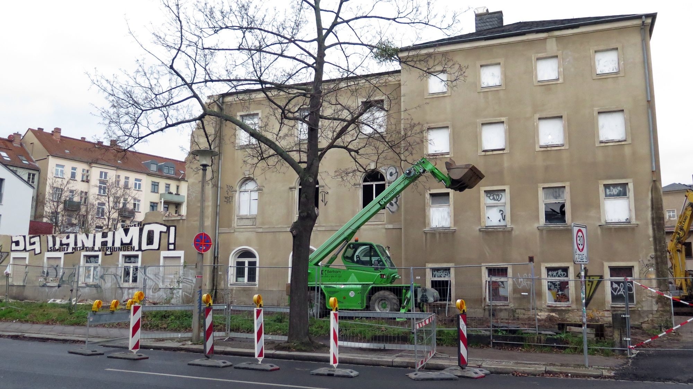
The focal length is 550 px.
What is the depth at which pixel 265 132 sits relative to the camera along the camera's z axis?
938 inches

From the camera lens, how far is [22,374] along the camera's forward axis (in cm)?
952

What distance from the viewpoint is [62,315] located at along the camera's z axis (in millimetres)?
19094

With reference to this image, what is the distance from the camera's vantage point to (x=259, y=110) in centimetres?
2600

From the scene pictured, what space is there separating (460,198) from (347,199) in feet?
16.6

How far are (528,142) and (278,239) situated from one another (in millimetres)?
11557

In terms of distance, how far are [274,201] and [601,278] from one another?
45.9 ft

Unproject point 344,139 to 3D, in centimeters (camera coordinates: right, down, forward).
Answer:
(-8, -230, 2269)

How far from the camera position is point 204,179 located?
14.4 metres

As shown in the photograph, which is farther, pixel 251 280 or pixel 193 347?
pixel 251 280

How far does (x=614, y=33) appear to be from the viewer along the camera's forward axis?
66.8ft

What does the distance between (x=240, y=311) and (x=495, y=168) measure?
1166cm

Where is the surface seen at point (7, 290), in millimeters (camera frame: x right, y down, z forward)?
(-14876, 4199, 23938)

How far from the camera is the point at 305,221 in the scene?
1333cm

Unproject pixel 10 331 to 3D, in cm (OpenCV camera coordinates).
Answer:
(-1028, 418, 1670)

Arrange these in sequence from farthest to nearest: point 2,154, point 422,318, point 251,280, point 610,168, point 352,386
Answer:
point 2,154 > point 251,280 > point 610,168 > point 422,318 > point 352,386

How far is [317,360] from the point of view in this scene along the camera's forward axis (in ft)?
39.3

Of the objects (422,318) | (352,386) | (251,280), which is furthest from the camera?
(251,280)

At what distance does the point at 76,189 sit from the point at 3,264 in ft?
122

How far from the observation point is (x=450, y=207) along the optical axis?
21.7 m

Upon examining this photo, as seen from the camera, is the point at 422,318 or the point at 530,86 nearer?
the point at 422,318

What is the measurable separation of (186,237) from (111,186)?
119 feet

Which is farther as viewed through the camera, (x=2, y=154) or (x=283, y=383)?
(x=2, y=154)
